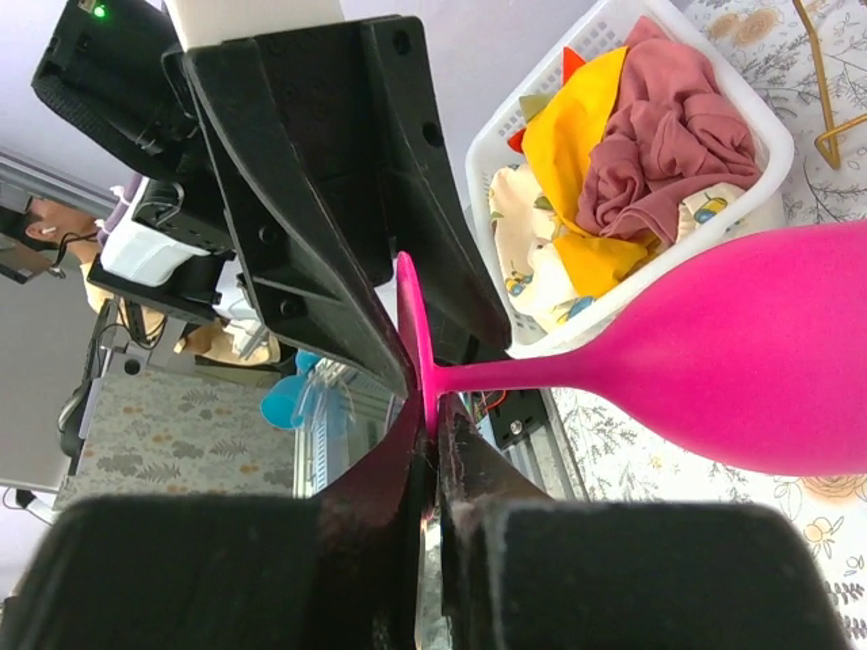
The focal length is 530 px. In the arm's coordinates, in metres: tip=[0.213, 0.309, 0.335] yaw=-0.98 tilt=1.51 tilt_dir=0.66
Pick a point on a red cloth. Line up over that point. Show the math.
Red cloth: pixel (675, 141)
Where the gripper would land: (854, 555)
Error right in the picture ≈ 0.027 m (measured in the arm's xy plane; from this camera angle, the point appears left of the landing spot)
Error up in the picture ≈ 0.271 m
Picture right, in the arm's axes = (cos(yaw), sin(yaw)) = (cos(-0.98), sin(-0.98)) = (0.557, -0.830)
Picture up, in the arm's axes = (-sin(yaw), cos(yaw)) = (0.830, 0.557)
Move = error right · picture right + error up · picture up = 0.027 · (0.557, -0.830) + 0.271 · (0.830, 0.557) = (0.240, 0.129) m
Target = tip + move = (0.213, 0.309) + (0.240, 0.129) = (0.453, 0.438) m
Length of the move = √(0.240² + 0.129²) = 0.272 m
Lined up before moving (within 0.02 m)? 0.272 ≥ 0.02, so no
